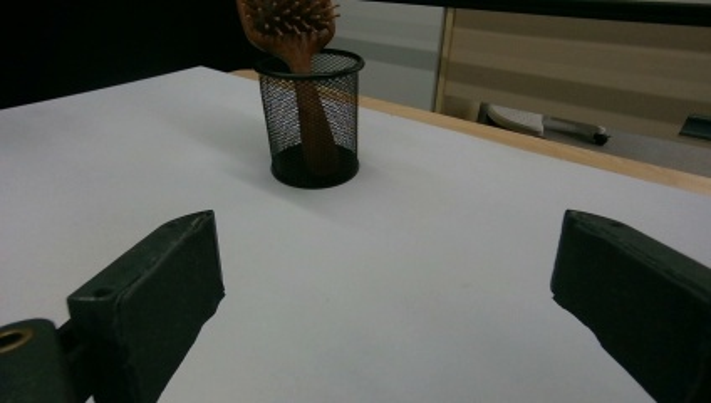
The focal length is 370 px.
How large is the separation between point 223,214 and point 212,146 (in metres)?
0.130

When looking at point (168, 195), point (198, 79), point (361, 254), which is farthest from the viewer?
point (198, 79)

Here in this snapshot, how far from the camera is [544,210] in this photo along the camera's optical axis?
295 mm

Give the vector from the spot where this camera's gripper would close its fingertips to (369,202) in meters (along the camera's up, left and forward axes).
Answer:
(0.005, -0.004, 0.189)

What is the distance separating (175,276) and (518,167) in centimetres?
35.0

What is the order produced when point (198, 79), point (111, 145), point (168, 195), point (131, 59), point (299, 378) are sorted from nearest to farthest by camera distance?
point (299, 378) → point (168, 195) → point (111, 145) → point (198, 79) → point (131, 59)

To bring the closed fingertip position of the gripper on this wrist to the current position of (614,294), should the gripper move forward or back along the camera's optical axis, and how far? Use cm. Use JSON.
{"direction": "back", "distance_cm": 3.7}

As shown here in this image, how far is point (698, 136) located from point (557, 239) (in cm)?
124.2

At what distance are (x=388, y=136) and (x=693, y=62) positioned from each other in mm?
1142

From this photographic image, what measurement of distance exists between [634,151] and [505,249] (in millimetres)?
1983

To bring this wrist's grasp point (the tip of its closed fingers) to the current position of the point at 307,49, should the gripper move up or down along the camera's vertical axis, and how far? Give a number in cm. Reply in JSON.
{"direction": "up", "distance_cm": 13.3}

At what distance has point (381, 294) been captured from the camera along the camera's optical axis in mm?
220

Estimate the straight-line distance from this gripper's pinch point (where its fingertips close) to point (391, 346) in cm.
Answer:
10.5

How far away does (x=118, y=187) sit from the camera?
1.033ft

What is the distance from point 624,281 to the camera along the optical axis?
7.3 cm

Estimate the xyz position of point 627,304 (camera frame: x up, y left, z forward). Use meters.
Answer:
(-0.021, -0.055, 0.073)

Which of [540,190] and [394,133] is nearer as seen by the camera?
[540,190]

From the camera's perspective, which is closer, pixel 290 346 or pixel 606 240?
pixel 606 240

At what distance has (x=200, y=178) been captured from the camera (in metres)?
0.330

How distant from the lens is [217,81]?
590 millimetres

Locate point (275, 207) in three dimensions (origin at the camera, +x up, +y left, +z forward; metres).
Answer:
(-0.005, 0.064, 0.295)

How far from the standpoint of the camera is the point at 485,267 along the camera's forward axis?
23.9cm

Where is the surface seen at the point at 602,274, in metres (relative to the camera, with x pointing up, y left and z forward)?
(-0.016, -0.053, 0.078)

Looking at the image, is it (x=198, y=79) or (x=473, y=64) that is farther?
(x=473, y=64)

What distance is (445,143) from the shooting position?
40.2 centimetres

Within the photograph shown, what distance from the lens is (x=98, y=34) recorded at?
0.790 metres

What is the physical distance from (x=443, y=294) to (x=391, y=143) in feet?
0.703
